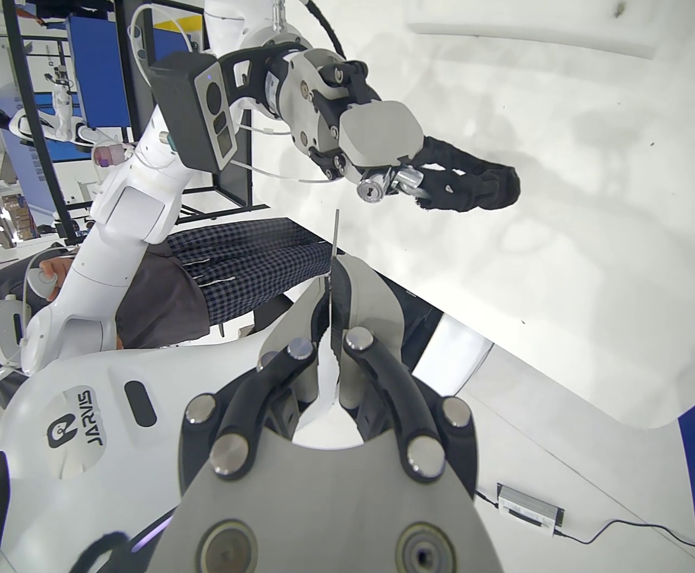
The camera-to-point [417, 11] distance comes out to 32.6 cm.
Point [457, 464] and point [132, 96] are 148.1 cm apart.
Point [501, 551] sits 148.0 cm from the camera.
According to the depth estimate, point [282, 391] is 7.7 cm from the camera.
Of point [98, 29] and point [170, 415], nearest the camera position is point [170, 415].
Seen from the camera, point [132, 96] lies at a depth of 92.9 cm.
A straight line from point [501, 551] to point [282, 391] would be 228.9 cm long.
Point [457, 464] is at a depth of 6.3 cm.
